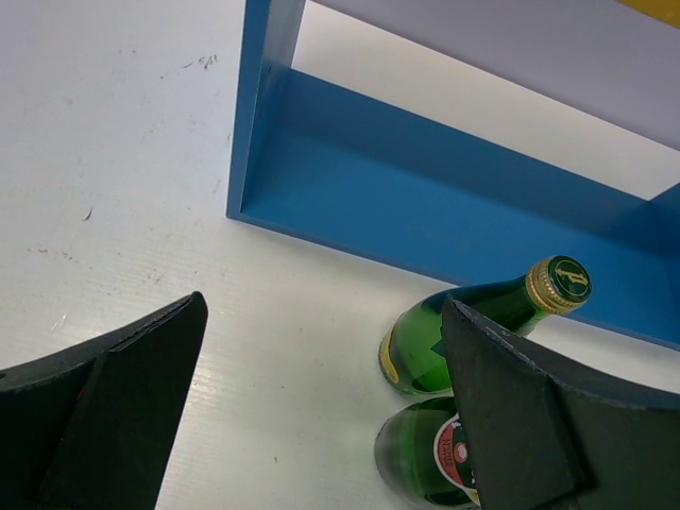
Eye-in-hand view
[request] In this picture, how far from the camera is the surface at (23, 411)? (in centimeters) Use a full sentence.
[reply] From the viewpoint of this photo, the surface at (23, 411) is 6.5 centimeters away.
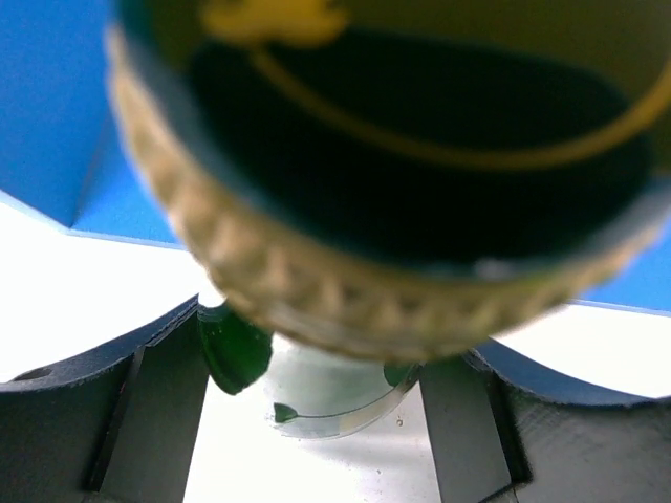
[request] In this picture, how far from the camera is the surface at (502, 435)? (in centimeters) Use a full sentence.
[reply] From the viewpoint of this photo, the surface at (502, 435) is 7.0 centimeters away.
